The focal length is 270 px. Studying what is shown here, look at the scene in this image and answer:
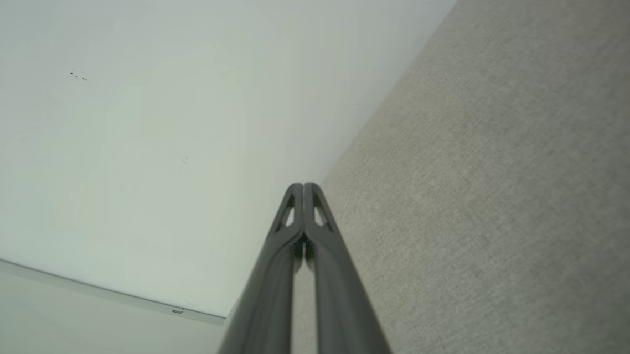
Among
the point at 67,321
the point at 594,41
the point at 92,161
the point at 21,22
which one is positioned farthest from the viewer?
the point at 67,321

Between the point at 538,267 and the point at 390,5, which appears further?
the point at 390,5

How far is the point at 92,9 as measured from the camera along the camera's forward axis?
0.453 m

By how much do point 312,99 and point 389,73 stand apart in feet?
0.542

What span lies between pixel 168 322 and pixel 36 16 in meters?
0.992

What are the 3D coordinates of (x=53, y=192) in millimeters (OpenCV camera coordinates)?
(-693, 42, 659)

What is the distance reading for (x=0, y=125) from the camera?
530mm

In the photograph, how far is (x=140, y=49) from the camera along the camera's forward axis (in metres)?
0.497

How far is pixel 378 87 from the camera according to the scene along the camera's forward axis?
0.575 metres

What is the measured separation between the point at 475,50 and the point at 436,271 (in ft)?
0.673

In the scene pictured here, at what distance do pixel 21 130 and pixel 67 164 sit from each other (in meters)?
0.115

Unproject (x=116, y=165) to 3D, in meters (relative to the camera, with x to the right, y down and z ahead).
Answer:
(-0.486, -0.028, 0.630)

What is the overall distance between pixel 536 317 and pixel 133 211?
0.837 meters

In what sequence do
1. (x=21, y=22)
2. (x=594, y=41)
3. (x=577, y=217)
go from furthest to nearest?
(x=21, y=22) → (x=594, y=41) → (x=577, y=217)

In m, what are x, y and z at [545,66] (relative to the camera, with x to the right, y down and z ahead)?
(0.154, -0.074, 0.182)

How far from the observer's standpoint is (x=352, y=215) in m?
0.314

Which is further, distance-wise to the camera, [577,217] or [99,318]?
[99,318]

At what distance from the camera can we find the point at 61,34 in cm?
46.7

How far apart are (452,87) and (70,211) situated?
3.072ft

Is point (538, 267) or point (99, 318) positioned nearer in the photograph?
point (538, 267)

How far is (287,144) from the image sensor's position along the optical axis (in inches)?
24.80

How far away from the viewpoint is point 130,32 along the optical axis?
0.481 meters

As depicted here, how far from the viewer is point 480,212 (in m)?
0.180
